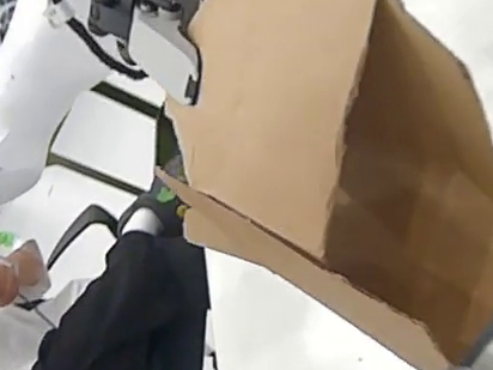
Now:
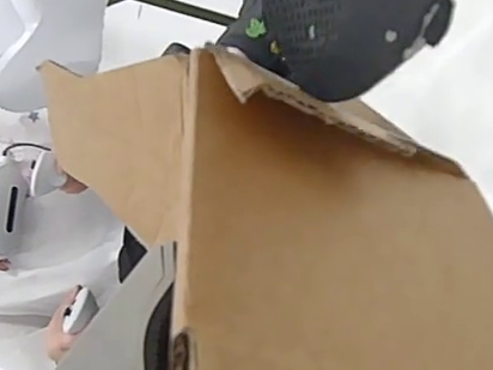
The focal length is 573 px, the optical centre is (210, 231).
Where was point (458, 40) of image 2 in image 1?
hidden
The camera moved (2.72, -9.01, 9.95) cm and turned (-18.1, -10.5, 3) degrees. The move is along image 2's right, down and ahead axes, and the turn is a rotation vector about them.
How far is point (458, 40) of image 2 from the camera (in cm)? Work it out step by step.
Same point in image 1: hidden, so can't triangulate
Depth by eye ≈ 33.8 cm
